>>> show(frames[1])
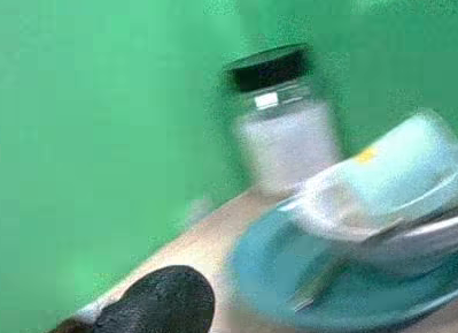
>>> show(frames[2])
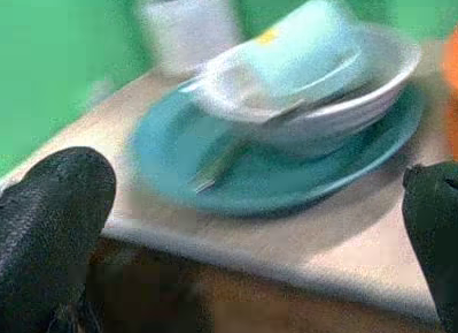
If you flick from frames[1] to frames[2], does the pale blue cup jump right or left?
left
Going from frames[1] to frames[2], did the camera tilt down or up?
down
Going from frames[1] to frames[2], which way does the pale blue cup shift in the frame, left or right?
left
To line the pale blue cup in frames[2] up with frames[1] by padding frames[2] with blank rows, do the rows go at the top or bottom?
top
